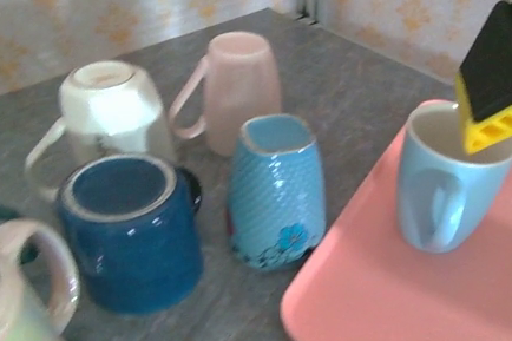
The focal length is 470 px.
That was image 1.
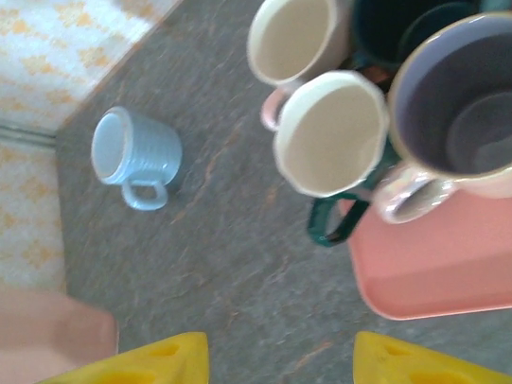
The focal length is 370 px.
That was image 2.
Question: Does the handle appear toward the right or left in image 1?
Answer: left

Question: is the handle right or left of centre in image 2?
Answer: right

